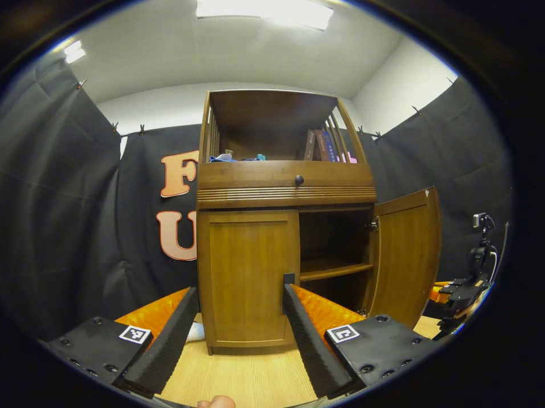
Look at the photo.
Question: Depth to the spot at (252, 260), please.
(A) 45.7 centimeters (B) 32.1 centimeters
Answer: (A)

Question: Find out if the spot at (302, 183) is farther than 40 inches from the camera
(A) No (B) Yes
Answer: (A)

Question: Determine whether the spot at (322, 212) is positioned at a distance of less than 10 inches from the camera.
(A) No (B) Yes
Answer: (A)

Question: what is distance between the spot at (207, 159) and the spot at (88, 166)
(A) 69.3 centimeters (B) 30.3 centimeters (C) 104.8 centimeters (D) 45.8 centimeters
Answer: (A)

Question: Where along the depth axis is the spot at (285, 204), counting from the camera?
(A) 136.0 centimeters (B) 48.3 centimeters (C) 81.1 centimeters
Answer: (B)

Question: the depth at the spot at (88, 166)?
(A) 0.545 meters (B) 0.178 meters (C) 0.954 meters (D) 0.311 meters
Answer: (A)

